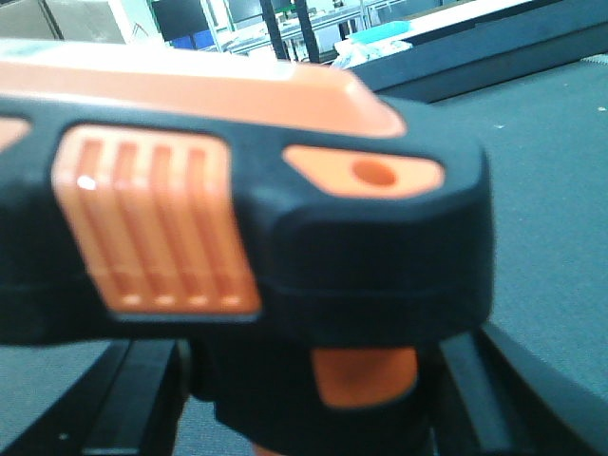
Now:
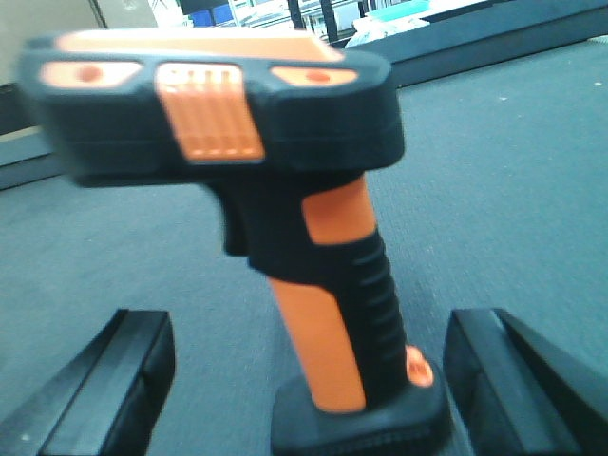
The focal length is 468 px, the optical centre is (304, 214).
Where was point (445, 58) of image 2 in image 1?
[432, 83]
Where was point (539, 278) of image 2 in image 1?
[577, 363]
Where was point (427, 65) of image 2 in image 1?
[413, 90]
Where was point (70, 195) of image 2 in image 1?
hidden
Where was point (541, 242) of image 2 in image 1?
[572, 310]
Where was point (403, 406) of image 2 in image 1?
out of view
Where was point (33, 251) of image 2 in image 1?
out of view
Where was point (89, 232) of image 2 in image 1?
hidden
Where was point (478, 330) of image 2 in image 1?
on the gripper
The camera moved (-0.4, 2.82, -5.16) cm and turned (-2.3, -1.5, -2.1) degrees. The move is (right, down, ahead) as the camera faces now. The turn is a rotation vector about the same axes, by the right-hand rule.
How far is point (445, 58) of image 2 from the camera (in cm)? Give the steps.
Match in image 1: (432, 83)
Lens distortion: small
Without the rotation = (432, 83) rotated by (2.3, 1.5, 2.1) degrees = (452, 67)
Disparity in y = 67 - 58 = 9 px, too small to triangulate
Depth by eye ≈ 69.6 cm
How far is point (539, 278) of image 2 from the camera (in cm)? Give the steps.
Match in image 1: (577, 363)
Lens distortion: small
Without the rotation = (577, 363) rotated by (2.3, 1.5, 2.1) degrees = (585, 355)
Disparity in y = 355 - 278 = 77 px
Pixels from centre = 355 - 214 = 141 px
Depth = (focal length · move down - pixels from centre · move ahead) / disparity = (468 · 2.82 - 141 · (-5.16)) / 77 = (1319.76 - (-727.56)) / 77 = 2047.32 / 77 = 26.6 cm
